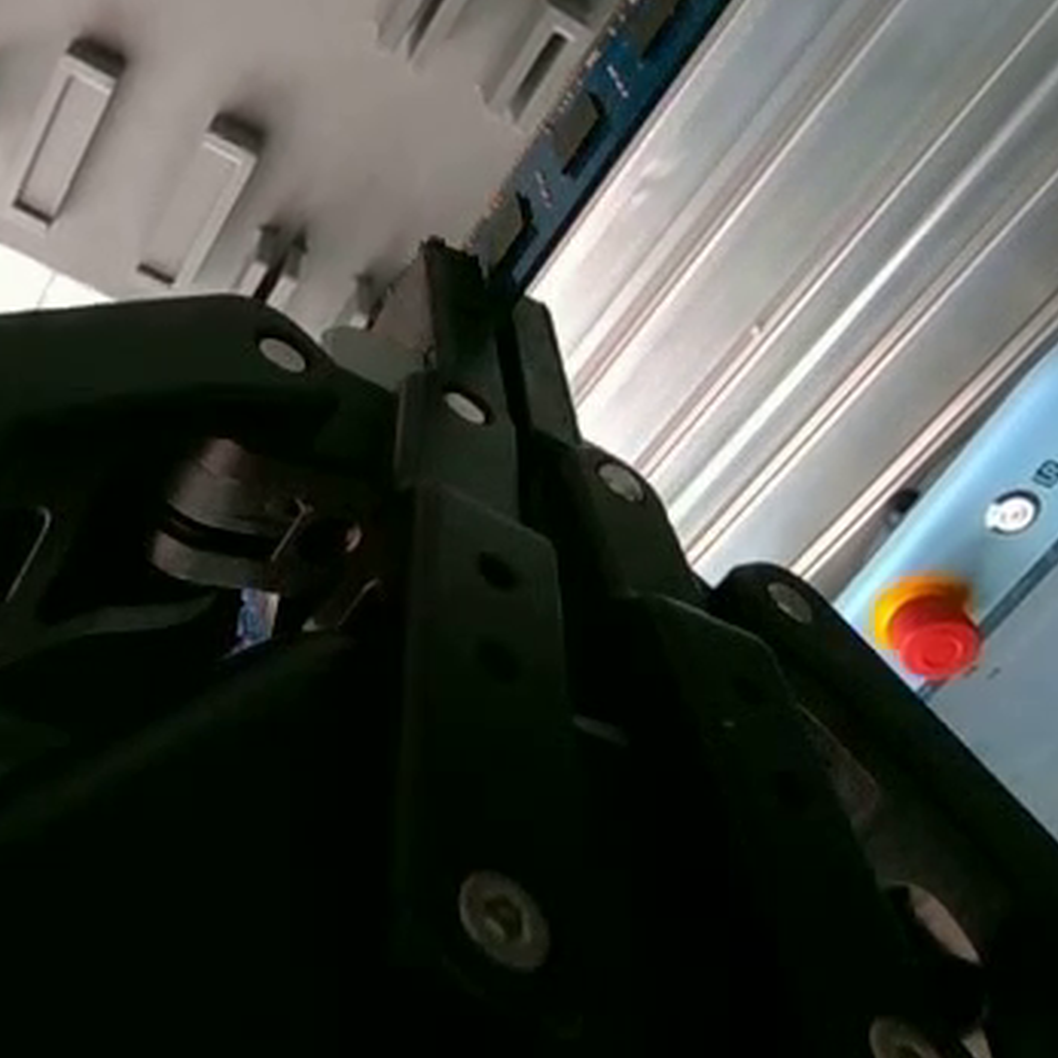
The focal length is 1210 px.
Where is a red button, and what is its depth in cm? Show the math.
Position in the image: (931, 635)
Edge pixels: (920, 599), (952, 678)
Apparent size = √((952 − 920)² + (678 − 599)²) = 85 px
Real size ≈ 3.1 cm
Depth = focal length × real size ÷ apparent size = 1210 × 3.1 ÷ 85 = 44.1 cm
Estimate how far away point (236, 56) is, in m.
0.364
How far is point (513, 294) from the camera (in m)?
0.159
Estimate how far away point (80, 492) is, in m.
0.102
